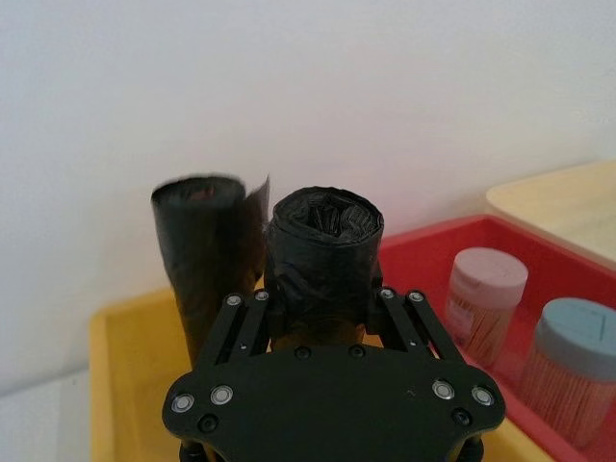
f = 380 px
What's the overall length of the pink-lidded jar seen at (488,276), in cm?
8.2 cm
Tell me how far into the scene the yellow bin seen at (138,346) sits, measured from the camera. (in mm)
295 mm
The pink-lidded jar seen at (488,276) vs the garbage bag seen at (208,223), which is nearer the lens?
the garbage bag
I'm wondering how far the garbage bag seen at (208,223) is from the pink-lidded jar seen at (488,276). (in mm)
205 mm
